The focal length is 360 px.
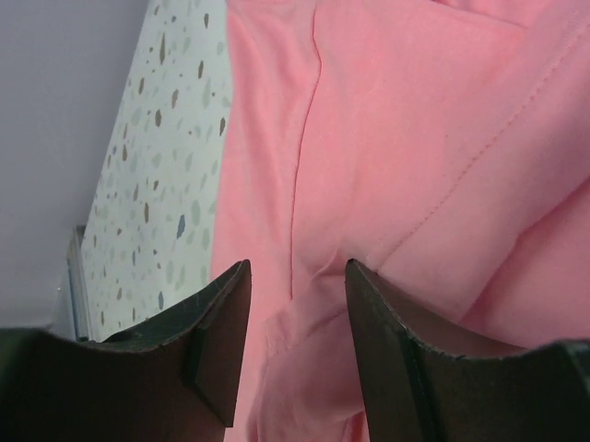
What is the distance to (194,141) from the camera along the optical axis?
0.273 meters

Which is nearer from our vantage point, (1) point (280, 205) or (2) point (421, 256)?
(2) point (421, 256)

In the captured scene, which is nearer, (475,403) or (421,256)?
(475,403)

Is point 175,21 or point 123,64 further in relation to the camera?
point 123,64

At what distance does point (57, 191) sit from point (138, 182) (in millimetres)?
260

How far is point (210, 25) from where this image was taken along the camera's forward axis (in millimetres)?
263

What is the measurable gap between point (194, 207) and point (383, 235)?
0.577 feet

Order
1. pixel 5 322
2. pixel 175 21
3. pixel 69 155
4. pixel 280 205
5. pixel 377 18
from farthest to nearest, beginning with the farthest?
pixel 5 322 → pixel 69 155 → pixel 175 21 → pixel 280 205 → pixel 377 18

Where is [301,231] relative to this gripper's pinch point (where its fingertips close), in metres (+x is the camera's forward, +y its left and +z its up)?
(0.016, -0.001, 0.016)

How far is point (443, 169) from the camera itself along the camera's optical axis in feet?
0.379

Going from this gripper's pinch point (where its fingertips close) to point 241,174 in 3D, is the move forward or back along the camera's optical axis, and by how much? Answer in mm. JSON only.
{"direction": "forward", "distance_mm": 54}

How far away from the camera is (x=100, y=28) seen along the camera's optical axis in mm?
409

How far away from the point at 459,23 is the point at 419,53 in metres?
0.015

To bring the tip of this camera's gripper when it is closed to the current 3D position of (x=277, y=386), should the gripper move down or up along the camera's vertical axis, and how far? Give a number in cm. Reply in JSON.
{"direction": "down", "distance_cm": 5.0}

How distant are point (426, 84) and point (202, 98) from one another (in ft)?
0.621

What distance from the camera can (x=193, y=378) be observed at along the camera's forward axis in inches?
2.86

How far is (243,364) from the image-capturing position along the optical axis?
19.7 cm

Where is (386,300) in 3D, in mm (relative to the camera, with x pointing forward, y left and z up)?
(100, -23, -20)

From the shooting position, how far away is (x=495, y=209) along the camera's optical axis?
10.1cm

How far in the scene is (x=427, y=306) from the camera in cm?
11.4

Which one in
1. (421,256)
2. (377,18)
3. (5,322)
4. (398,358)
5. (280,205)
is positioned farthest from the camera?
(5,322)

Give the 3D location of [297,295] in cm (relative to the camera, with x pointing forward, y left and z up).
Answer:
(16.6, 0.2, -3.1)

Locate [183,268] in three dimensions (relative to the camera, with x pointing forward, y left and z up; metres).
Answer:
(0.277, 0.091, -0.032)

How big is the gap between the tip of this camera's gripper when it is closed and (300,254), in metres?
0.018

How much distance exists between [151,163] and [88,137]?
0.223 meters

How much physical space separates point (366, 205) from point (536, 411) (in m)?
0.108

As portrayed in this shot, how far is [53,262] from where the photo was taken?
623mm
